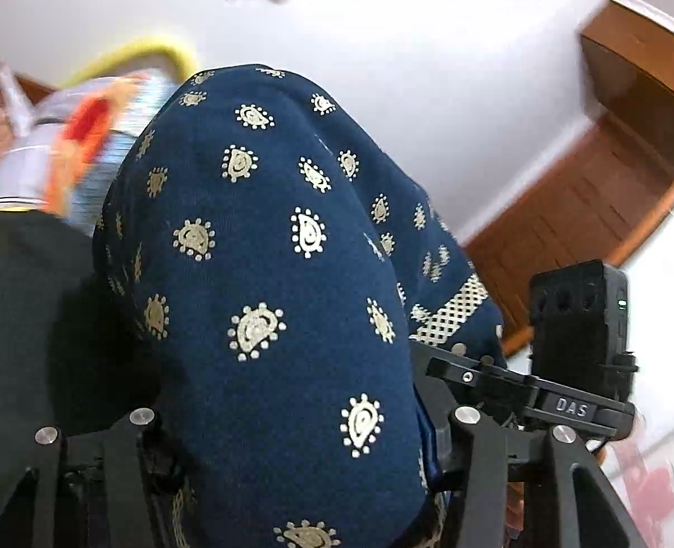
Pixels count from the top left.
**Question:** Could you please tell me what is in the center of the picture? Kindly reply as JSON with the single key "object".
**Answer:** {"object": "patterned cloth"}

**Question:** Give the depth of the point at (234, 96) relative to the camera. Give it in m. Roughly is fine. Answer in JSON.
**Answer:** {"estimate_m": 0.1}

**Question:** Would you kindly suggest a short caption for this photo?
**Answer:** Gripper holding up patterned navy fabric

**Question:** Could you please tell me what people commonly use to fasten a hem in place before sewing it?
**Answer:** Sewing pins

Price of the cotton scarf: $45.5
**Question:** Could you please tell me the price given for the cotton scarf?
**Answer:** $45.5

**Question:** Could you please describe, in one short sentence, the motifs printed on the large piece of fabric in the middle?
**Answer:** Pale gold paisley-like teardrops edged with small dots are scattered across it.

